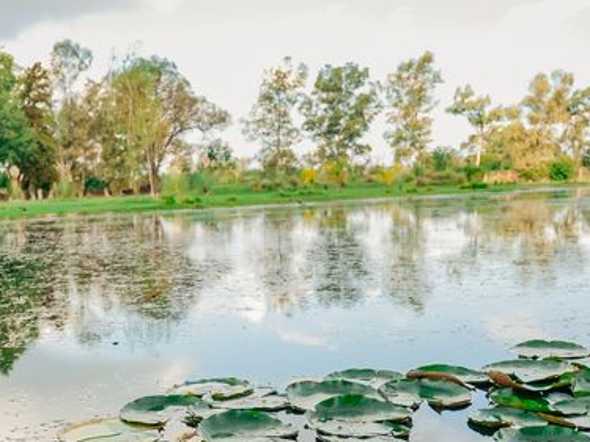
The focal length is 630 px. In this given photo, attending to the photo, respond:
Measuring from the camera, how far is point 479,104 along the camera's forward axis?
4232 centimetres

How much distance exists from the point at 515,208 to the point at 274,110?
2404 cm

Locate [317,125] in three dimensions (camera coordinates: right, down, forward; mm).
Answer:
(1365, -6153, 40443)

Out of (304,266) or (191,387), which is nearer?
(191,387)

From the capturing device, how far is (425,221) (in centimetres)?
1499

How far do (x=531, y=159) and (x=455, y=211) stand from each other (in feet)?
95.6

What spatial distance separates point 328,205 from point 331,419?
66.5 feet

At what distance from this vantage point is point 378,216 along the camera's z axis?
17029 mm

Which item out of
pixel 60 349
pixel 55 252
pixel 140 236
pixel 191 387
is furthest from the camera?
pixel 140 236

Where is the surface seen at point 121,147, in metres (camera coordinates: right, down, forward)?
(-11.08, -4.72, 39.26)

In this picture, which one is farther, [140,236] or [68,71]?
[68,71]

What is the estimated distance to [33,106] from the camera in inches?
1619

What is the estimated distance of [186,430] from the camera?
3063 mm

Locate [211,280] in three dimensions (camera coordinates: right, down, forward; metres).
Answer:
(-0.97, 0.69, 7.29)

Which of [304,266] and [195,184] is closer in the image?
[304,266]

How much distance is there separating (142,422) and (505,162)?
41.9 m

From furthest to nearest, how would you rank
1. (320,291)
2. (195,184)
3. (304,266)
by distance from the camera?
(195,184) → (304,266) → (320,291)

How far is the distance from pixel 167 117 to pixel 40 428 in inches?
1516

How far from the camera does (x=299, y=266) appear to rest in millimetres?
8247

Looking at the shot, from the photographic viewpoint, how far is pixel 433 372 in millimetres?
3706

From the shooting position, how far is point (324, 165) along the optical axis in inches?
1542

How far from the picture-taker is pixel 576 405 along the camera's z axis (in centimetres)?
331

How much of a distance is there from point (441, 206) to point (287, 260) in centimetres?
1232
